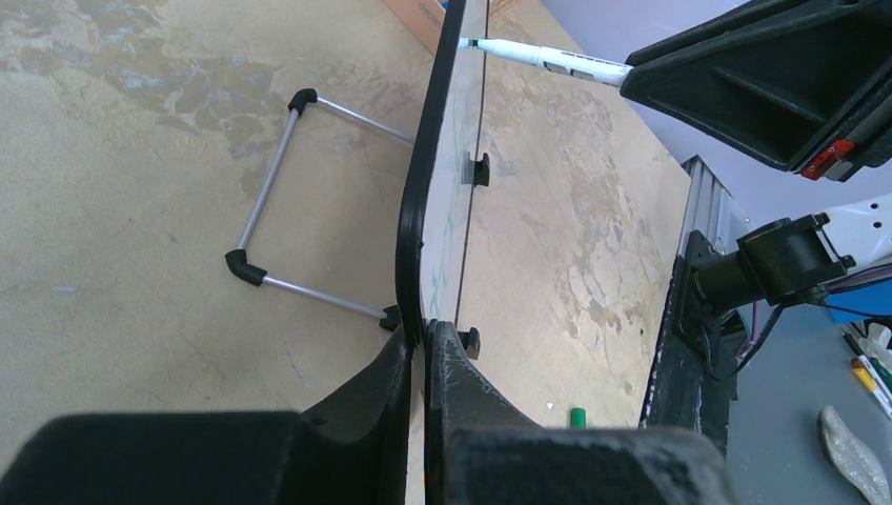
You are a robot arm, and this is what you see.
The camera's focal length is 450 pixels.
Query: Distance of the white marker located at x=562, y=62 from the gripper fingertips? No need to be exact.
Result: 0.14m.
